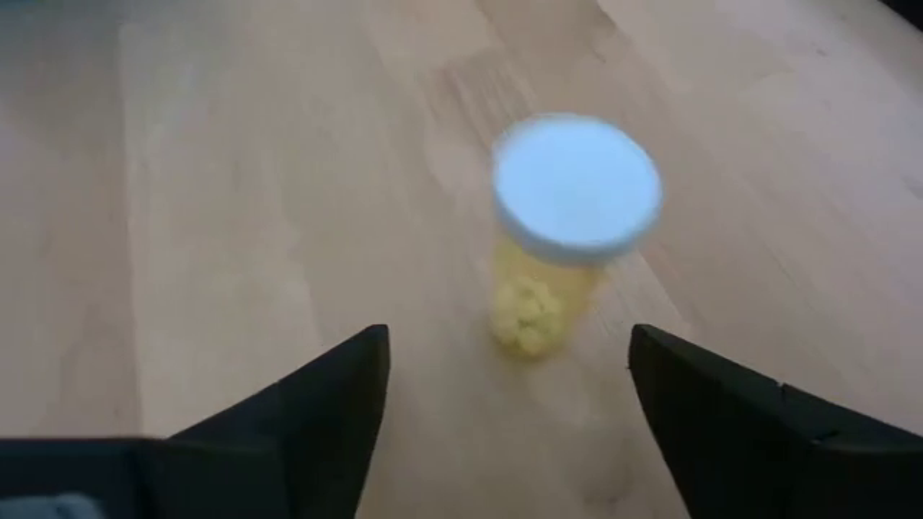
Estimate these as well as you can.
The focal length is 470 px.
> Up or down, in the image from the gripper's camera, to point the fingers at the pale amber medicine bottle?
up
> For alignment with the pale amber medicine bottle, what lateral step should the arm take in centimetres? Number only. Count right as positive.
+0.7
